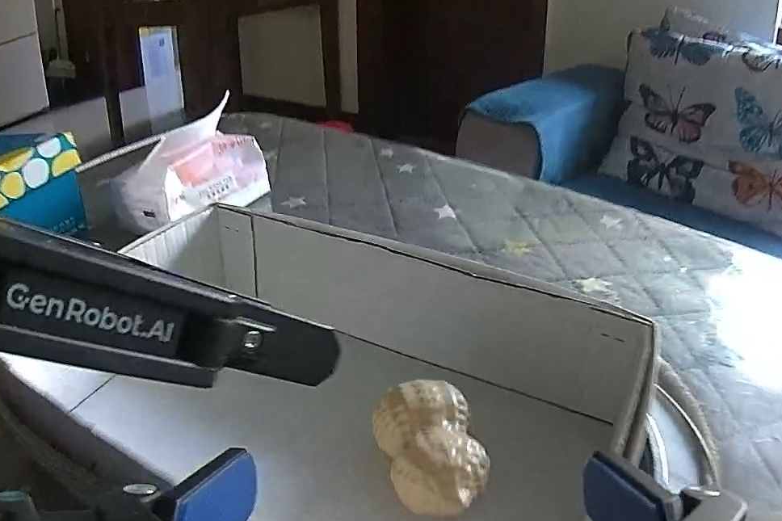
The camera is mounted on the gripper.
Q1. Suppose the fingers open to 5 cm. Is the seashell too wide to slip between them?
(1) No
(2) Yes
A1. 1

Q2. In the image, does the seashell appear up or down from the white box at pixel (x=419, y=271)?
(1) down
(2) up
A2. 1

